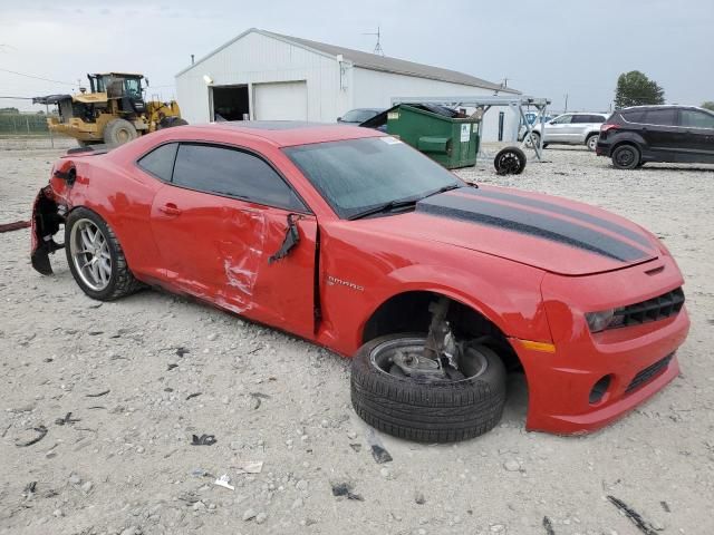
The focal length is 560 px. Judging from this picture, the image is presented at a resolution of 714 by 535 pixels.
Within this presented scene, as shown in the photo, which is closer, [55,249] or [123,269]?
[123,269]

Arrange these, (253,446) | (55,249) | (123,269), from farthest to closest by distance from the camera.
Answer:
(55,249) > (123,269) > (253,446)

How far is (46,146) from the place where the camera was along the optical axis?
24.5 meters

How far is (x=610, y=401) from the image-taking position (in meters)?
2.54

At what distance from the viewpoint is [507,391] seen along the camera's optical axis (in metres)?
3.03

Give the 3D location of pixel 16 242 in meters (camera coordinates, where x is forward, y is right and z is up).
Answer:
(6.38, -3.88, 0.29)

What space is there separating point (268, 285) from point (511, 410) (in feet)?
4.92

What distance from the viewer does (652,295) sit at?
8.29 ft

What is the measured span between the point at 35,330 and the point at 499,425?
126 inches

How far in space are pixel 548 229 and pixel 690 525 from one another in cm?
138

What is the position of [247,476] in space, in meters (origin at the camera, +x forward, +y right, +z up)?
(2.42, -0.47, -0.90)

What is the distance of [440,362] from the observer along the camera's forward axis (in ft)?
9.04

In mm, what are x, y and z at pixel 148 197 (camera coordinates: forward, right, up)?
(3854, -1432, 480)

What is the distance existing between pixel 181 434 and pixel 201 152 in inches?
74.8

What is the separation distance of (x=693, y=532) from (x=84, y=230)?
170 inches

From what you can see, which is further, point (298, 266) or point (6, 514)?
point (298, 266)

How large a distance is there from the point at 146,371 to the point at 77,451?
78cm

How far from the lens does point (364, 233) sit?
2863 millimetres

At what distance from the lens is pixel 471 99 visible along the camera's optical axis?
599 inches

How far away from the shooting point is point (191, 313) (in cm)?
419

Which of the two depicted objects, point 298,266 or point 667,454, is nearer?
point 667,454

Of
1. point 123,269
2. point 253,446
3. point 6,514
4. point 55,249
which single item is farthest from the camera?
point 55,249

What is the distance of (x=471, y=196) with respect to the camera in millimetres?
3393
